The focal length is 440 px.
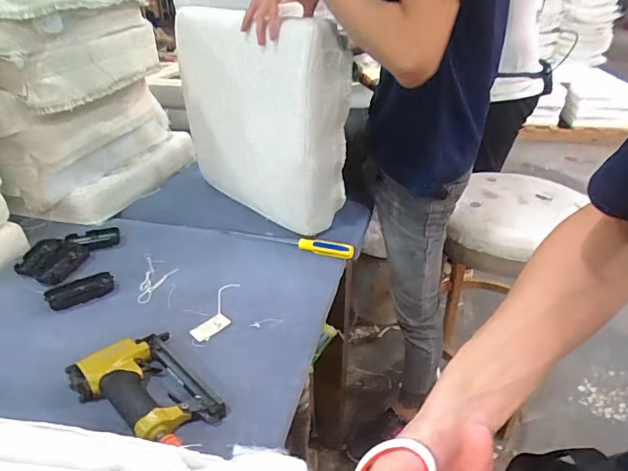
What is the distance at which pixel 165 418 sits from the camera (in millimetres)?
550

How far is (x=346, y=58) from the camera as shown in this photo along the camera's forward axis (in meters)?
0.79

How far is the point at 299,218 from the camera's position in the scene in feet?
3.08

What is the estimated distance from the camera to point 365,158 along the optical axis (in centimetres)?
100.6

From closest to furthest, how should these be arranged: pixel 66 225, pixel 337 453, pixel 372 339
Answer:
pixel 66 225
pixel 337 453
pixel 372 339

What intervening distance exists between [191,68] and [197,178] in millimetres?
285

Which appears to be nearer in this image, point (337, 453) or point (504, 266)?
point (504, 266)

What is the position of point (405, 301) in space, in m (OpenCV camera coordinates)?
(0.234, 0.168, 1.143)

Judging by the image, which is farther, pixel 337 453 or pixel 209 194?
pixel 337 453

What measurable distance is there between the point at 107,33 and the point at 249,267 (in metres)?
0.68

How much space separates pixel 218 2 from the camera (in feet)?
7.14

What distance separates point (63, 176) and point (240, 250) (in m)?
0.45

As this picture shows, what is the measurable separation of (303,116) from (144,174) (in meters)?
0.59

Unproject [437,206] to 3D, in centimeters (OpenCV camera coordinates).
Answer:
(26.3, -6.2, 95.5)

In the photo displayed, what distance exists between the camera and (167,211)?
42.77 inches

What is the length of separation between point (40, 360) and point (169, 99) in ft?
4.28

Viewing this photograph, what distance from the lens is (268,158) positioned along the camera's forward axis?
94.1 centimetres

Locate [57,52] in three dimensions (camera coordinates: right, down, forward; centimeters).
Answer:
(-52.9, -37.9, 90.5)

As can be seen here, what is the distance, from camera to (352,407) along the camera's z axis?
149.9 centimetres

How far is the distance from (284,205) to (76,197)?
487mm

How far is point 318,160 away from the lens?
85.1 cm

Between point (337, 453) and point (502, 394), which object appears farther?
point (337, 453)

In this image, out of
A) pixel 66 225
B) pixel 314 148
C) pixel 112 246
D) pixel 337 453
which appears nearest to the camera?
pixel 314 148
